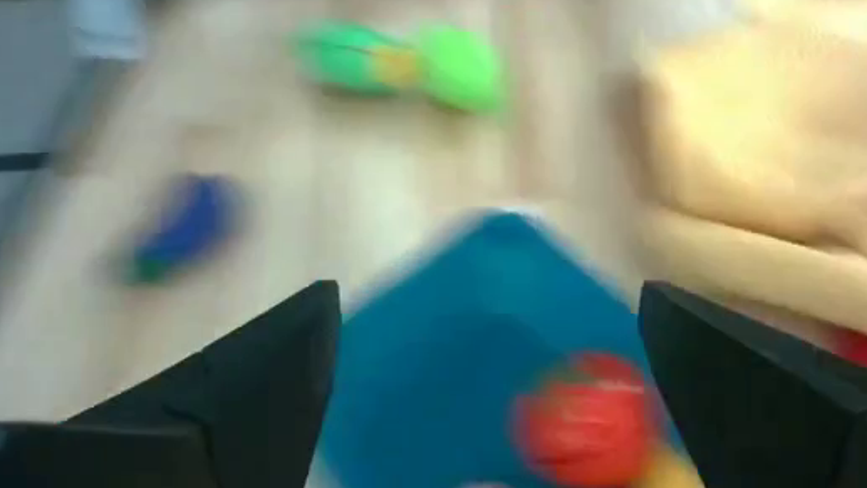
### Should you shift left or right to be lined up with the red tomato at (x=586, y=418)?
right

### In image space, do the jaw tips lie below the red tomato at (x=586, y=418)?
no

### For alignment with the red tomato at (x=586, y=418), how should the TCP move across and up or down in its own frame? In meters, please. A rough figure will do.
0.04 right, 0.08 down

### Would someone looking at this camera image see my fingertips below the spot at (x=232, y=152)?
yes

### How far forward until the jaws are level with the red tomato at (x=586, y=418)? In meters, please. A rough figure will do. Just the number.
0.06

